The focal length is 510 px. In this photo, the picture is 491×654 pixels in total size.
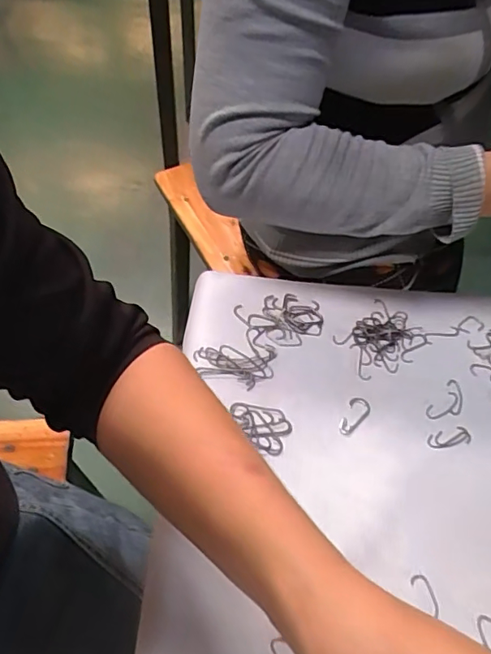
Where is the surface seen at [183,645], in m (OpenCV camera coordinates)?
(-0.040, 0.205, 0.326)

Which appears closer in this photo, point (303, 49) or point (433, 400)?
point (303, 49)

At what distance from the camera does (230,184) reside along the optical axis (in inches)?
15.40

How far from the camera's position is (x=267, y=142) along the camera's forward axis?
0.371m

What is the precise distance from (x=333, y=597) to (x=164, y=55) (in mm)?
883

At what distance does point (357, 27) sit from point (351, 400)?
0.305 meters

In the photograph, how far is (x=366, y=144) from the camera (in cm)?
38.6

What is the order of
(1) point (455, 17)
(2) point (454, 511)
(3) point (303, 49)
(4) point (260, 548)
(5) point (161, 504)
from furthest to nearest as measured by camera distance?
(1) point (455, 17) → (2) point (454, 511) → (3) point (303, 49) → (5) point (161, 504) → (4) point (260, 548)

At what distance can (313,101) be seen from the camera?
0.376 meters

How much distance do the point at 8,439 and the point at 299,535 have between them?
1.499 feet

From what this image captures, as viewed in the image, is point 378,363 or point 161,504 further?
point 378,363

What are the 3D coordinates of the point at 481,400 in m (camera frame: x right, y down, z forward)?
(0.207, 0.064, 0.444)

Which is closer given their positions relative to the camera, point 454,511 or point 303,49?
point 303,49

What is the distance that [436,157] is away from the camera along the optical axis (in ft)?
1.209

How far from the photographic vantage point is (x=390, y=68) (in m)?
0.438

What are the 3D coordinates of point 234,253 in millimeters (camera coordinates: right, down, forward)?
(-16, -110, 759)

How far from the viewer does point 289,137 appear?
373 millimetres

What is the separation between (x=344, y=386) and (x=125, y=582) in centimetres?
24.1

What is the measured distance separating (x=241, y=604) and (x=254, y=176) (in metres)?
0.300

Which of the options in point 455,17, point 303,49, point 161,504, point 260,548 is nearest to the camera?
point 260,548

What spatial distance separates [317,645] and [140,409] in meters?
0.140

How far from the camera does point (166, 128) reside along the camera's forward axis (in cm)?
97.7

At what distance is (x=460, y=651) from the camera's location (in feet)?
0.539
